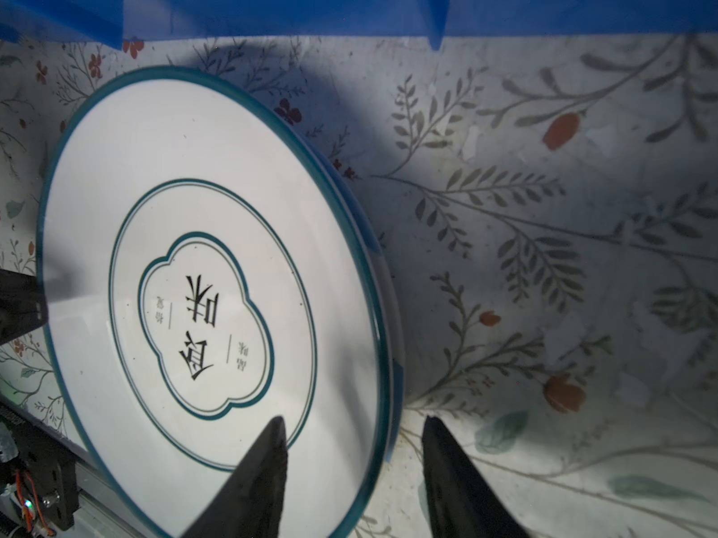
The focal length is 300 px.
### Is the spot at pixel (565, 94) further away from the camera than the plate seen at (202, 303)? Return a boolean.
False

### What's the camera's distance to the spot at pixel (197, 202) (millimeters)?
Roughly 131 mm.

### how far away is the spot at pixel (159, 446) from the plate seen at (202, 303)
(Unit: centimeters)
Roughly 8.6 cm.

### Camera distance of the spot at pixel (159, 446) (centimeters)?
Roughly 16.5 cm.

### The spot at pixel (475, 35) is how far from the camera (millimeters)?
Roughly 96 mm.

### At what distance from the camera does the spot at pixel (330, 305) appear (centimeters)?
Roughly 10.9 cm.

